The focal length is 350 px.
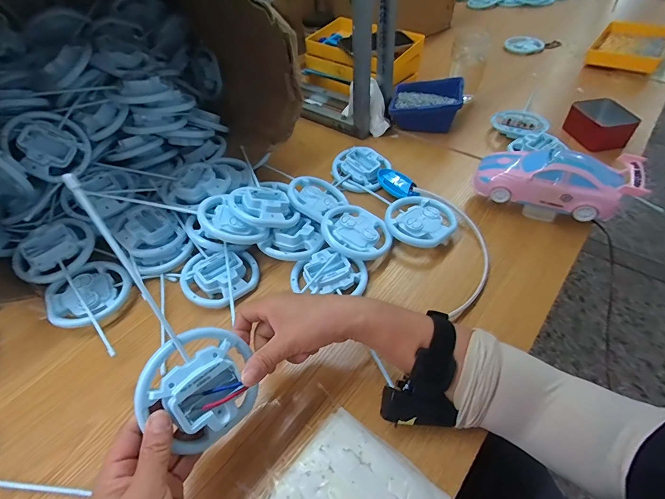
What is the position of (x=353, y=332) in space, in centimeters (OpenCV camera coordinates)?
(1.9, 7.6, 32.2)

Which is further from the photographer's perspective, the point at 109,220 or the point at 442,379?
the point at 109,220

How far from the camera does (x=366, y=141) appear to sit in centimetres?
72.2

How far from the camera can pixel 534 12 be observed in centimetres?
97.5

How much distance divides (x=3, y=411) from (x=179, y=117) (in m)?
0.491

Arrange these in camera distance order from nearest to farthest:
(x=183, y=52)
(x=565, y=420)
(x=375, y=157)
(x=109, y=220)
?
(x=565, y=420) < (x=109, y=220) < (x=375, y=157) < (x=183, y=52)

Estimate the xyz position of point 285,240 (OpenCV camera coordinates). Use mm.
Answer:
(-67, -13, 499)

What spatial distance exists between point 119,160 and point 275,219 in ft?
1.068

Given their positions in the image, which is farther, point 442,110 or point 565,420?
point 442,110

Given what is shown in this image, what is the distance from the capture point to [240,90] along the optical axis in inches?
28.78

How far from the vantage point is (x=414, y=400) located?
13.34 inches

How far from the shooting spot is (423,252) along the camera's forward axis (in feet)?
1.740

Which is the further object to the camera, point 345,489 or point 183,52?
point 183,52

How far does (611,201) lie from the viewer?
46.1cm

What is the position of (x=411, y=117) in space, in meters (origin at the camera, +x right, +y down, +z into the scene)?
(0.156, -0.259, 0.695)

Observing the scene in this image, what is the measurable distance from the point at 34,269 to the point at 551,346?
1365 mm

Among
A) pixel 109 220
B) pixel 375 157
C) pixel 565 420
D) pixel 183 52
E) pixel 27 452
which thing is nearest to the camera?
pixel 565 420

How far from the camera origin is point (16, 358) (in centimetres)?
46.7

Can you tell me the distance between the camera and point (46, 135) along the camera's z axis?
512mm

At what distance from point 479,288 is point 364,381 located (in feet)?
0.644

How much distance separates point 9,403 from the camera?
1.406 feet

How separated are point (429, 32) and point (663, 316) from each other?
121.9 centimetres

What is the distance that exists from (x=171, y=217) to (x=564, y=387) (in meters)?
0.524
